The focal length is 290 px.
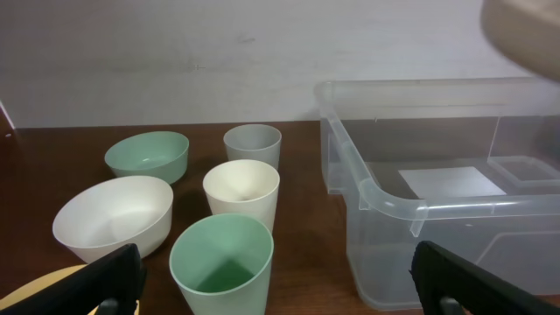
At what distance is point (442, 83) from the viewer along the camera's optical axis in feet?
1.302

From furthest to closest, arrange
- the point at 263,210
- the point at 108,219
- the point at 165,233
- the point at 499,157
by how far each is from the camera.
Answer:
1. the point at 499,157
2. the point at 108,219
3. the point at 165,233
4. the point at 263,210

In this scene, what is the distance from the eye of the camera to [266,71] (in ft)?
1.874

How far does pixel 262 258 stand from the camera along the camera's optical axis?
0.244 meters

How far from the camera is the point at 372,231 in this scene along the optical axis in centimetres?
20.2

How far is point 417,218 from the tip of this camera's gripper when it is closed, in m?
0.113

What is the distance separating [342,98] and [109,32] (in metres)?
0.453

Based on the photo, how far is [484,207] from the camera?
0.558 ft

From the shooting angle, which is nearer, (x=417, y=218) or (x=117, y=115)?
(x=417, y=218)

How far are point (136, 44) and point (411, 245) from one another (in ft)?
1.886

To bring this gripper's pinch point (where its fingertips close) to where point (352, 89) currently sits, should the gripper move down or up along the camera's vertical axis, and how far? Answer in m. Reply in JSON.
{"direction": "up", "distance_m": 0.129}

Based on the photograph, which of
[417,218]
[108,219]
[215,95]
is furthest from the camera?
[215,95]

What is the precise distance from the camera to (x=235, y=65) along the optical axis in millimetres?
564

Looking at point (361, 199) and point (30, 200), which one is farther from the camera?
point (30, 200)

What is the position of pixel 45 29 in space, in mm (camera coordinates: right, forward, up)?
(-438, 524, 240)

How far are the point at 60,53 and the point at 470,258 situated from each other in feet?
2.348

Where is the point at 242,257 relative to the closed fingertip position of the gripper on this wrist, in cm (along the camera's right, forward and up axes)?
(-3.5, 17.1, -5.9)

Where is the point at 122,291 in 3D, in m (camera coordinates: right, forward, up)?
(-0.047, 0.083, -0.039)

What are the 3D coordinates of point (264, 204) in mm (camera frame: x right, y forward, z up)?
(-16, 274, -44)

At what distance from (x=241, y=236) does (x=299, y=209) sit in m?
0.138

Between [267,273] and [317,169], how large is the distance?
10.82 inches

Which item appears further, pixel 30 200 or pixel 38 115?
pixel 38 115

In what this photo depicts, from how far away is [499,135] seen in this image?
0.443 m

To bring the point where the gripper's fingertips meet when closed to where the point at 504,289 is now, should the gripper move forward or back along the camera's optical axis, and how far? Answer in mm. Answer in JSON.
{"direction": "back", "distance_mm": 33}

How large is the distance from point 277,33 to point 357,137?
25.8cm

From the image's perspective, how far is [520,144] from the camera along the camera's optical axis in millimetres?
454

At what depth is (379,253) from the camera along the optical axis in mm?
213
